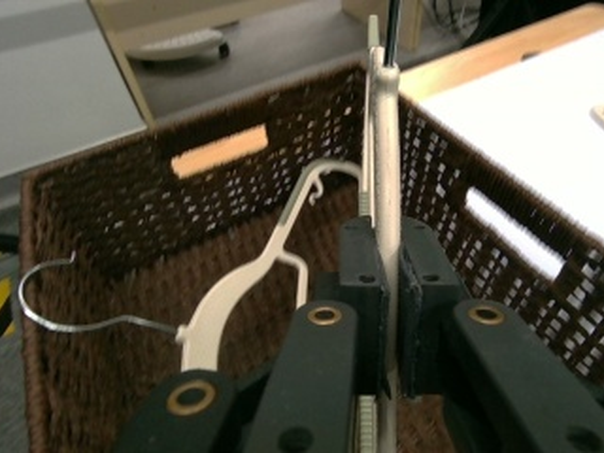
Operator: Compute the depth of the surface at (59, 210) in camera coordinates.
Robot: ~29.0 centimetres
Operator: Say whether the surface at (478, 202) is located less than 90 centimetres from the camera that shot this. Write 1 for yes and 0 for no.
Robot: 1
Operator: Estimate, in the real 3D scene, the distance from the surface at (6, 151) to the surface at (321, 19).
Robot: ~146.5 centimetres
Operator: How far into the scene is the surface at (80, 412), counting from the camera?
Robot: ~20.5 centimetres
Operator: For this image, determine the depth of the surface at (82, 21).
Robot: ~114.6 centimetres
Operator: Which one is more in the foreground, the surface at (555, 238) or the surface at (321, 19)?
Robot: the surface at (555, 238)
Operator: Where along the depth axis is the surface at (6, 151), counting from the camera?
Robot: ~125.8 centimetres
